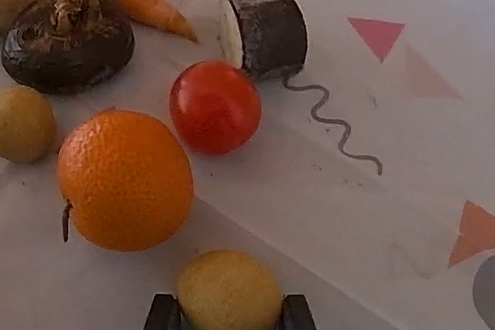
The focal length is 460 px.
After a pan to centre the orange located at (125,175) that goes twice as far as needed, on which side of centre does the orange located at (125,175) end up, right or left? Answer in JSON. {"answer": "right"}
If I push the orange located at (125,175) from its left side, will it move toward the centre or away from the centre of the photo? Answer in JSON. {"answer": "toward the centre"}
